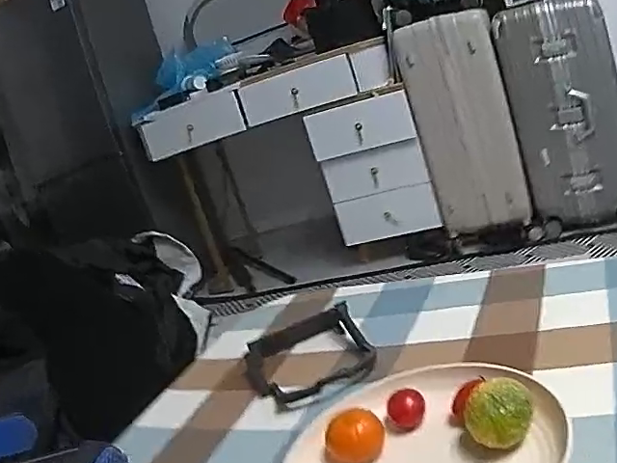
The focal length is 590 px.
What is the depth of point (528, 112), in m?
1.778
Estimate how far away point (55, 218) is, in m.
2.339
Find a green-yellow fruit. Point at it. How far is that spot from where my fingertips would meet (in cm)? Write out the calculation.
Where the fingertips would meet: pixel (380, 451), depth ≈ 12.9 cm
Green-yellow fruit: pixel (500, 411), depth ≈ 39.2 cm
Forward = object depth - fingertip depth = 39.2 - 12.9 = 26.3 cm
Right of the fingertips ≈ 8.4 cm
Down from the fingertips ≈ 4.7 cm
Total distance = sqrt(forward^2 + right^2 + down^2) = sqrt(26.3^2 + 8.4^2 + 4.7^2) = 28.0 cm
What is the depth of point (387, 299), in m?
0.717
